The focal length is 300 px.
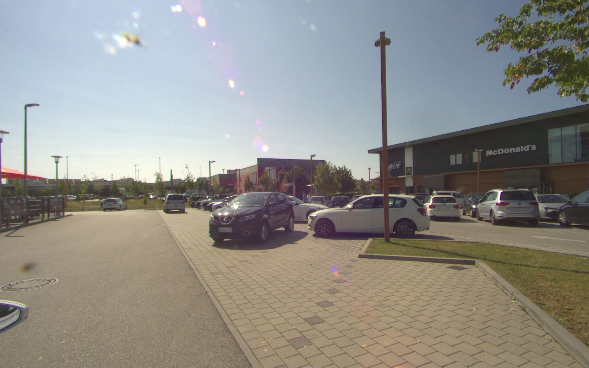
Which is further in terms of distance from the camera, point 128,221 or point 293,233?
point 128,221

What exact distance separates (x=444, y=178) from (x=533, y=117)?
1291 centimetres

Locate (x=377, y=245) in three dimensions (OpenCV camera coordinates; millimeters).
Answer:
(2281, 1480, 8315)

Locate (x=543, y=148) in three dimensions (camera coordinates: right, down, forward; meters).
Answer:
(27.37, -4.33, 33.21)

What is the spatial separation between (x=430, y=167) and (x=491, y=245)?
41.4 meters

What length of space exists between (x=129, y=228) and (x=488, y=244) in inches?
559

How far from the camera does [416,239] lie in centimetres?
932

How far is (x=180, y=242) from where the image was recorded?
32.9ft

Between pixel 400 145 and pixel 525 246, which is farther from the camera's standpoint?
pixel 400 145

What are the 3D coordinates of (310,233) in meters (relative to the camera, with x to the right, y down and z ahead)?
(0.60, 1.63, 11.57)

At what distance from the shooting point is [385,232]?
1004cm

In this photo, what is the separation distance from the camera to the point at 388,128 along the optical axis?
8.67 meters

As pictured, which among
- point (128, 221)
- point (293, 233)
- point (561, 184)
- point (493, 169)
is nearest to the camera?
point (293, 233)

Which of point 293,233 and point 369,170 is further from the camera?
point 369,170

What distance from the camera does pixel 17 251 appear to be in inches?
314

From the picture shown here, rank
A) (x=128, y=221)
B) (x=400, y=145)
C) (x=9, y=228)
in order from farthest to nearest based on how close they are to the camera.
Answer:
(x=400, y=145), (x=128, y=221), (x=9, y=228)

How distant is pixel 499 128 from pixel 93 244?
41.2m

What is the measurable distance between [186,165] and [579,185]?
48223mm

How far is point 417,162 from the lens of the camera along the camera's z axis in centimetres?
4872

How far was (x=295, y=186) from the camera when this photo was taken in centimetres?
4271

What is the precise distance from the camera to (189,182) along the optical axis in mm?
46853

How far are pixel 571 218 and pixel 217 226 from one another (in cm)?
1422

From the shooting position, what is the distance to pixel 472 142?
40356 mm
